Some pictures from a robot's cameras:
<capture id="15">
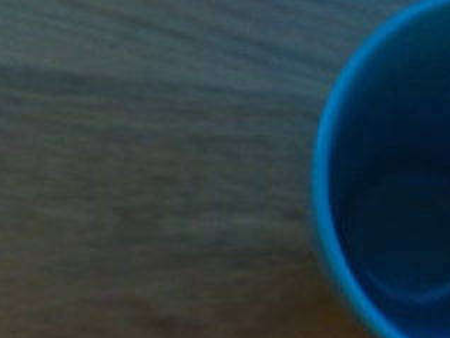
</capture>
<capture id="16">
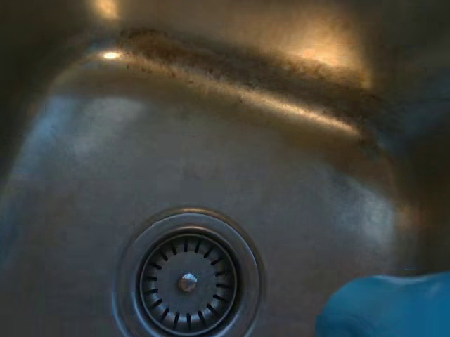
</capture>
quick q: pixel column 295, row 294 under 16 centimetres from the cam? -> nope
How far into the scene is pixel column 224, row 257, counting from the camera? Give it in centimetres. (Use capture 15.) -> 28.3 centimetres
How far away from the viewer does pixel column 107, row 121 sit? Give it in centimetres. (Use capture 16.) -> 32.5 centimetres
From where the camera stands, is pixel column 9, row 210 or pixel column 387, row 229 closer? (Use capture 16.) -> pixel column 9, row 210
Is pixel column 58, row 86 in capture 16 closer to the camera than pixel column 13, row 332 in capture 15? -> nope
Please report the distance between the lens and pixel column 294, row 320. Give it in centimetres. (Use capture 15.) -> 28.2 centimetres
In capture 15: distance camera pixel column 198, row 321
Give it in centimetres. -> 28.0 centimetres
